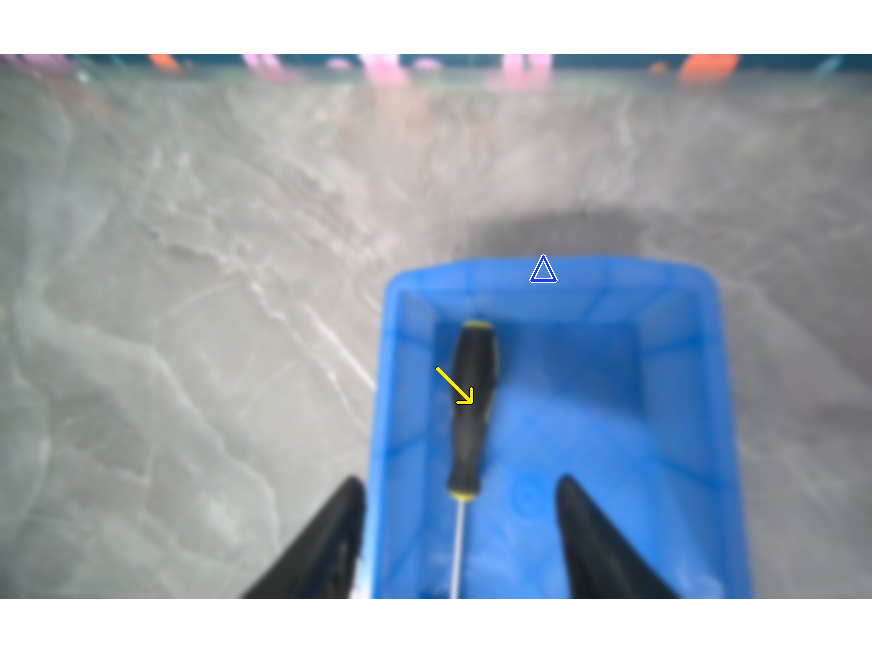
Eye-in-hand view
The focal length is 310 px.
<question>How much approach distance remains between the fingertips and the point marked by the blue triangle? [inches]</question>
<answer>2.5 inches</answer>
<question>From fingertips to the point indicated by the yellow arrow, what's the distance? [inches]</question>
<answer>2.5 inches</answer>
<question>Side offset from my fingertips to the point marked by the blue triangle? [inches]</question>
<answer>right 1.6 inches</answer>
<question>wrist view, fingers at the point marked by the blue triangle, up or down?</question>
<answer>up</answer>
